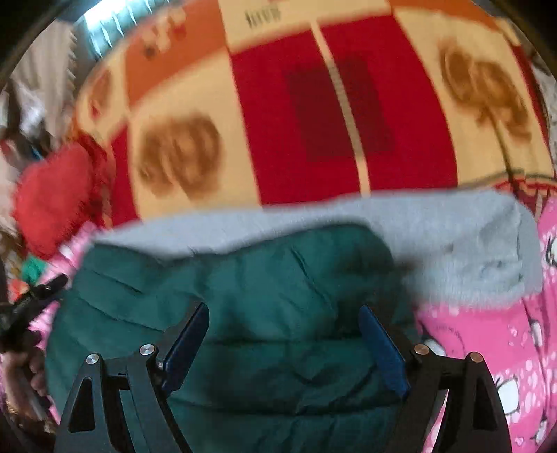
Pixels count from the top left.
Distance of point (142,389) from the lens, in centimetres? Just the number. 4.8
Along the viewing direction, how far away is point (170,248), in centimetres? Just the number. 28.8
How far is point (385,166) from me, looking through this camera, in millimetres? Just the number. 224
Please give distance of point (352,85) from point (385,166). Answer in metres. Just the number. 0.108
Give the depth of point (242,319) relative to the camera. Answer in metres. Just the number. 0.171
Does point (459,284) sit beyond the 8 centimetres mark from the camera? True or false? true
